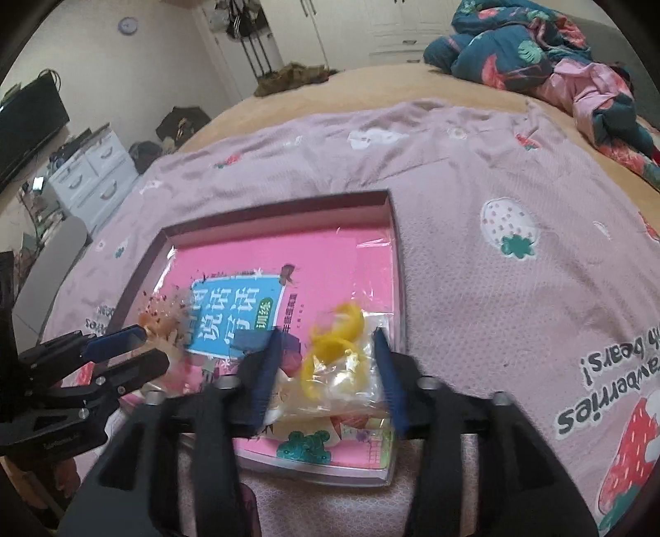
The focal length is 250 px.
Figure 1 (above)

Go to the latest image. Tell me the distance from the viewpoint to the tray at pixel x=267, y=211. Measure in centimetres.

25.7 centimeters

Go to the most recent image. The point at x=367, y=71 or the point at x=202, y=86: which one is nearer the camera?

the point at x=367, y=71

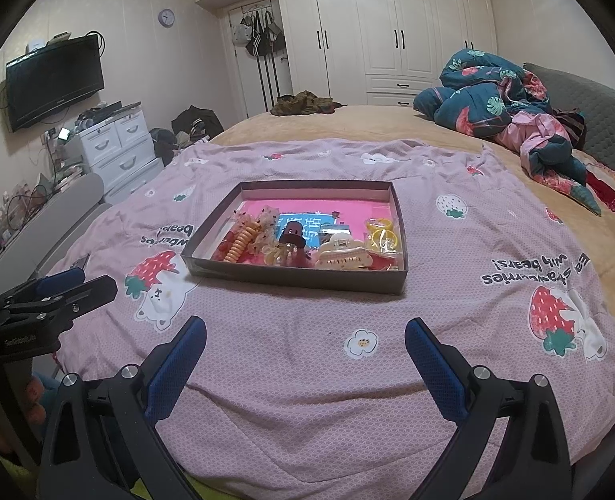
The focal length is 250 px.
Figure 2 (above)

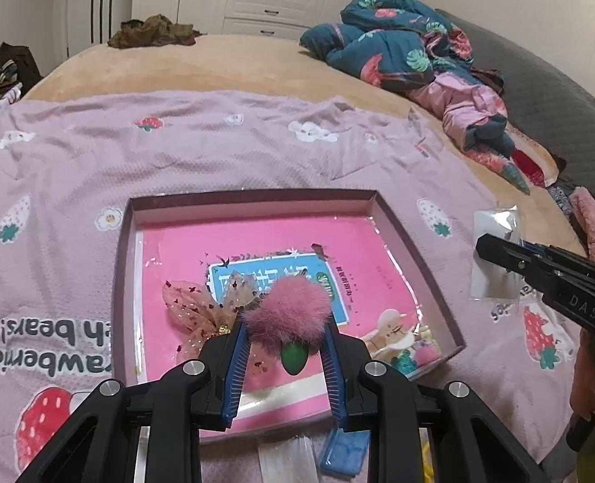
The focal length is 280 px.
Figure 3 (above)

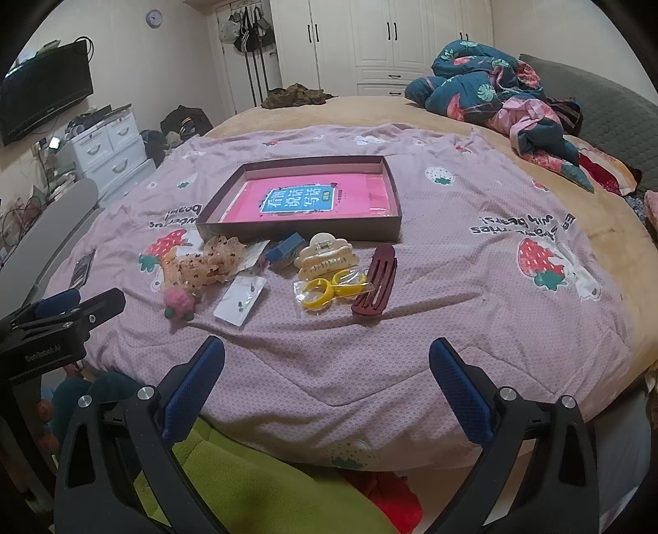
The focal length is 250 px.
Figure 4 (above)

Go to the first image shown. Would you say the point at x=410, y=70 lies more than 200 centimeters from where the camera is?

nope

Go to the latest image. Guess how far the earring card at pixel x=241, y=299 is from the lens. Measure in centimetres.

26.7 centimeters

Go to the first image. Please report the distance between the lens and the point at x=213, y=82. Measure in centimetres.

217.9 centimeters

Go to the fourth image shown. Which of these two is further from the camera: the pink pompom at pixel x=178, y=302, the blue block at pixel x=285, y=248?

the blue block

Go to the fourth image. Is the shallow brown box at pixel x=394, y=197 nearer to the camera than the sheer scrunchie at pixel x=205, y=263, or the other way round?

the sheer scrunchie

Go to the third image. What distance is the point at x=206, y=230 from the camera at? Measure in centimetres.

29.0 centimeters

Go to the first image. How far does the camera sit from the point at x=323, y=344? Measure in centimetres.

14.4 centimeters

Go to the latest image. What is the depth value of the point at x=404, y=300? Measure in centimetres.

25.8 centimeters

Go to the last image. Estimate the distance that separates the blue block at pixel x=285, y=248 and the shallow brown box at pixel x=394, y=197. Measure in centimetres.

18.8 centimeters

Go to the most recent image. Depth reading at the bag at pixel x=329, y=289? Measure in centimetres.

26.3 centimeters

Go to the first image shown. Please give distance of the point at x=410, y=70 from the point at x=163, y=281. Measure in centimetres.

131.5 centimeters

